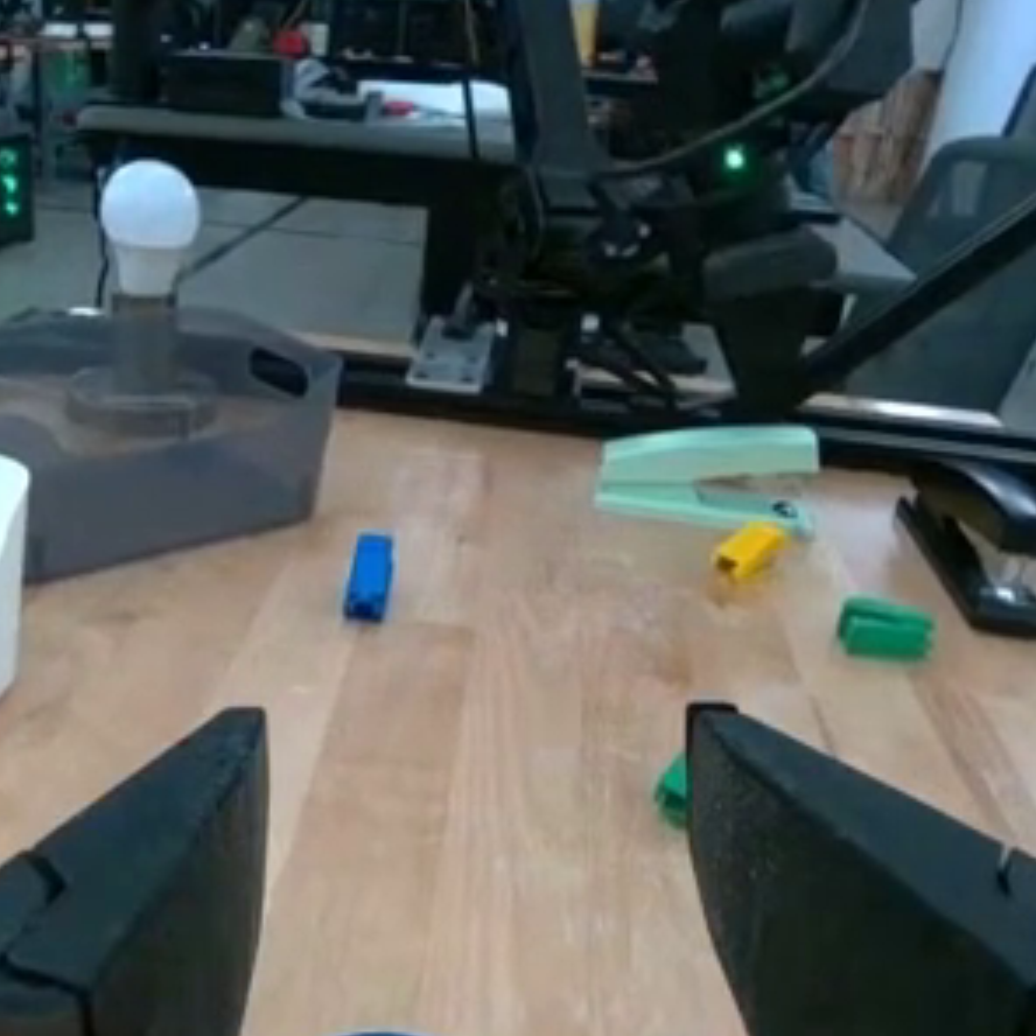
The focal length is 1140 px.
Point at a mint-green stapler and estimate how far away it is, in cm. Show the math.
Pixel: (663, 470)
Endpoints: (704, 528), (709, 430)
Size in pixels = sqrt((709 - 704)^2 + (528 - 430)^2) = 98 px
Physical size ≈ 5.4 cm
Distance from the camera = focal length * physical size / size in pixels = 1140 * 5.4 / 98 = 62.8 cm
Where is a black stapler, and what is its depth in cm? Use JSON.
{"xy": [974, 498], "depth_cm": 56.6}
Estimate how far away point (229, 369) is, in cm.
67.2
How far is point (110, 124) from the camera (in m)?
1.061
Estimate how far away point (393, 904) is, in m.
0.336
